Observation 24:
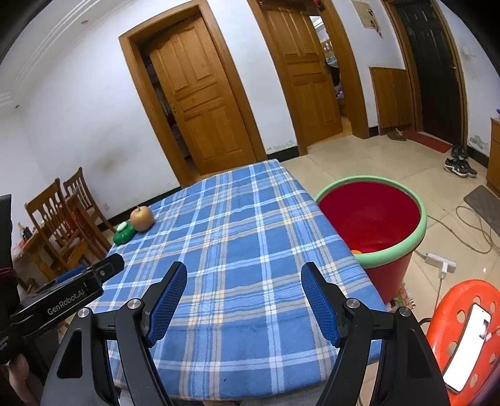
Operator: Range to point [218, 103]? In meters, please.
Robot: 1.84
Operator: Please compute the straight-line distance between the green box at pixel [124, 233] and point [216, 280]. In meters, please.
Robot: 0.36
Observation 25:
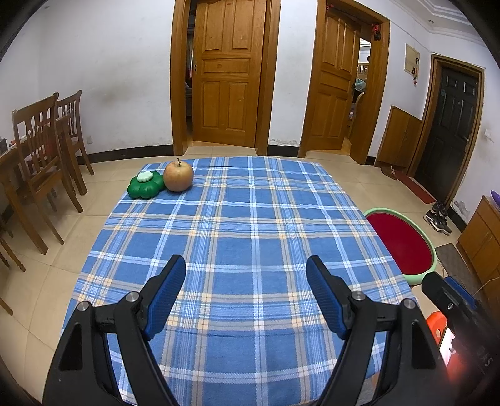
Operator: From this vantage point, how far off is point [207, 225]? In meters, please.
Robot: 0.33
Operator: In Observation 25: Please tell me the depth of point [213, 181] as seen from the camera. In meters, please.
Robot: 0.45
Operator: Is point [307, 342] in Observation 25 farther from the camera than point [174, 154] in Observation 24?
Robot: no
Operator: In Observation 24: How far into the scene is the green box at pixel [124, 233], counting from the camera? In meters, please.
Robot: 0.46
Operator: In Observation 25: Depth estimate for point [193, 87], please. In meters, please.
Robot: 1.84
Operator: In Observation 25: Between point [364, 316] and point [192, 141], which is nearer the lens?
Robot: point [364, 316]
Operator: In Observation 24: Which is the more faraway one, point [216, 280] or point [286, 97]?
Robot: point [286, 97]
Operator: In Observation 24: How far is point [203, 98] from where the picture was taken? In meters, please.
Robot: 1.83
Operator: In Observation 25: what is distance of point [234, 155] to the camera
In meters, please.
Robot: 1.96
